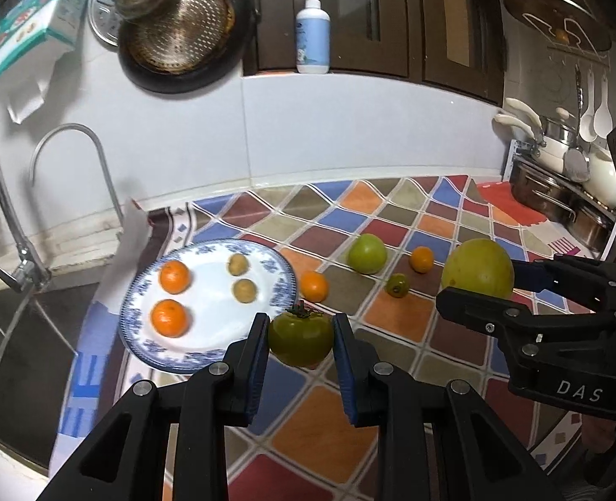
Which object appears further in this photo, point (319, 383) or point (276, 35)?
point (276, 35)

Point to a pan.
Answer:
[182,32]

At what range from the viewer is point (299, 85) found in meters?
0.381

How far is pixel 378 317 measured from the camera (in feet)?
0.869

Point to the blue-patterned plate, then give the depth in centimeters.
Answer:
[280, 266], 32.0 centimeters

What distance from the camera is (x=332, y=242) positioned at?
1.265 feet

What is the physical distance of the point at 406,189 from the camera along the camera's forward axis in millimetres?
503

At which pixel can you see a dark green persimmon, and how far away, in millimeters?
[300,338], 103 millimeters

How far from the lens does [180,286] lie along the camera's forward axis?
28.2 cm

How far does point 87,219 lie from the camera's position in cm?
38.3

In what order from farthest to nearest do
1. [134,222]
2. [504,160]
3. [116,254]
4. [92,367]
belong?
[504,160]
[134,222]
[116,254]
[92,367]

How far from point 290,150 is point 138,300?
0.352m

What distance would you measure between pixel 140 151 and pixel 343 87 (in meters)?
0.380

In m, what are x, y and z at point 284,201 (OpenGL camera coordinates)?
(-0.043, 0.088, -0.462)

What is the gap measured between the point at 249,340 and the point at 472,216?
532 mm

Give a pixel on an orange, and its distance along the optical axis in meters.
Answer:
(314, 287), 0.275 meters

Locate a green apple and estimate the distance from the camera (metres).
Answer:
(367, 254), 0.301 metres

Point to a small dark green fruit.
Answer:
[397, 285]

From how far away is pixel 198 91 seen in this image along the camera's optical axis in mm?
340

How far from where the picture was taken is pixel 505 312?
91 millimetres

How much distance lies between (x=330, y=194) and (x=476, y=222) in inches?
12.02

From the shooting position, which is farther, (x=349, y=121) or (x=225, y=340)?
(x=349, y=121)

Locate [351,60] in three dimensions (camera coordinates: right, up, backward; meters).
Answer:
(0.093, 0.396, -0.427)
